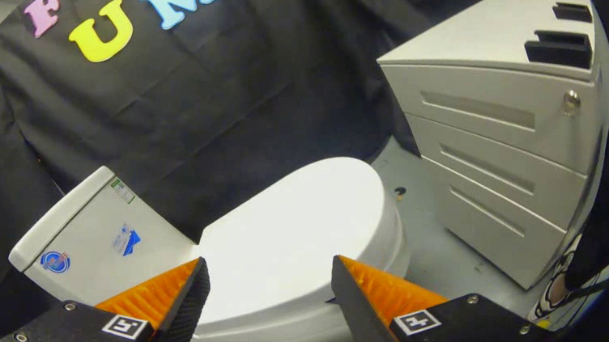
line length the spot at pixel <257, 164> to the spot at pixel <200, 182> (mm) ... 263
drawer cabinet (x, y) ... <500, 133>
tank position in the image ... <95, 242>
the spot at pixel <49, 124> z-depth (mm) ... 778
